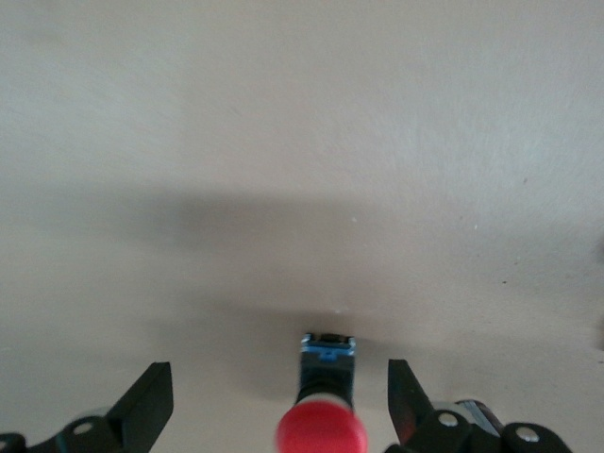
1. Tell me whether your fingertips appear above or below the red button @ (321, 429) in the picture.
Above.
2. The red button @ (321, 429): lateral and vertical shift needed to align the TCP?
Right by 1.7cm / down by 1.9cm.
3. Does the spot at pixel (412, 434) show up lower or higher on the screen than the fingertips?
Lower.
